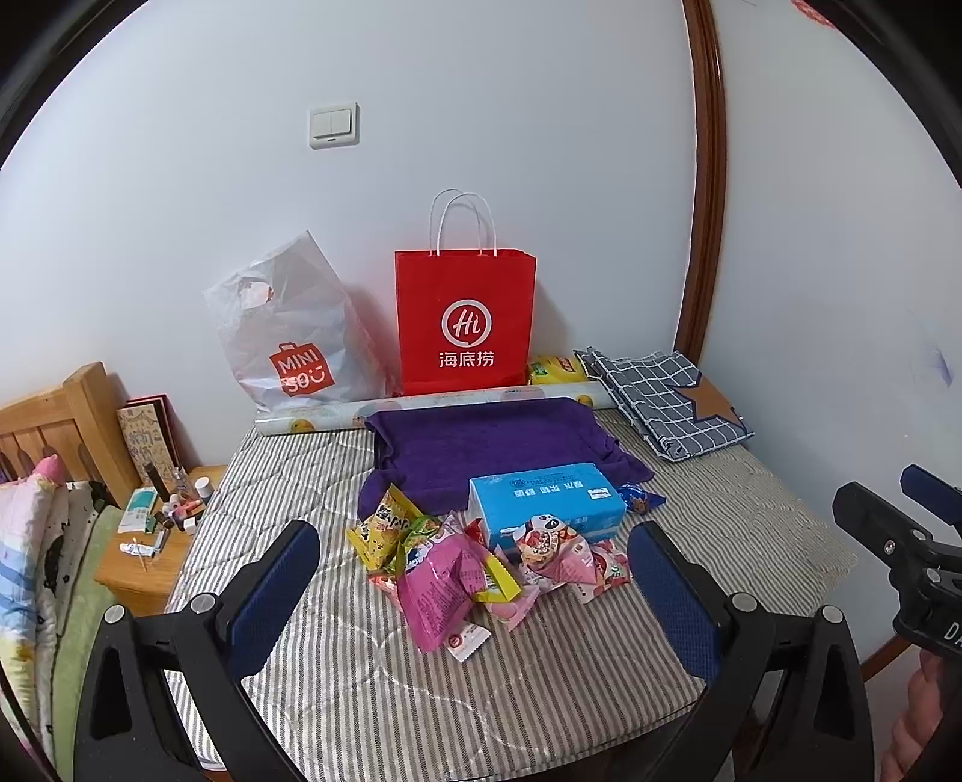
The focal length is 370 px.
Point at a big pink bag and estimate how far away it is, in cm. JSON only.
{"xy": [436, 587], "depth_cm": 26.7}
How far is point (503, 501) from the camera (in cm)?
36.7
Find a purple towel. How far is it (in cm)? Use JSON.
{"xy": [493, 439], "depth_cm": 57.2}
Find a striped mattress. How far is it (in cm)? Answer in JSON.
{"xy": [337, 692], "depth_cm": 22.7}
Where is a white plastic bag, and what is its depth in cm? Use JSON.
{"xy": [289, 337], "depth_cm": 50.8}
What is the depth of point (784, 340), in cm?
52.5
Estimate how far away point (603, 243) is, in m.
0.677
